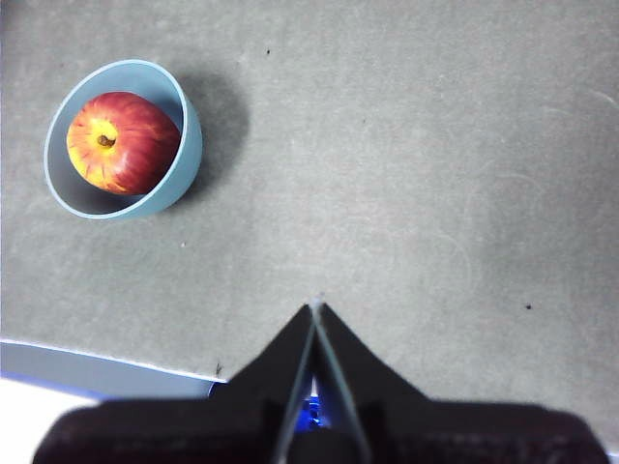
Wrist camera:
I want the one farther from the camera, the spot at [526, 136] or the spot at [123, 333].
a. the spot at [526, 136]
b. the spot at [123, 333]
b

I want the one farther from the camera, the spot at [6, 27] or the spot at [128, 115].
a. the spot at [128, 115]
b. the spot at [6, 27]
b

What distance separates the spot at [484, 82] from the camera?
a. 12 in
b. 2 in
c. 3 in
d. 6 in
a

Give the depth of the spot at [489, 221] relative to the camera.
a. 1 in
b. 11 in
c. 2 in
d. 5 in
b

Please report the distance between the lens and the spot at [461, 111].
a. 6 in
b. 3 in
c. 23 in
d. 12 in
d

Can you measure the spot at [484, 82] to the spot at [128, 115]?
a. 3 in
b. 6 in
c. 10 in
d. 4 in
c

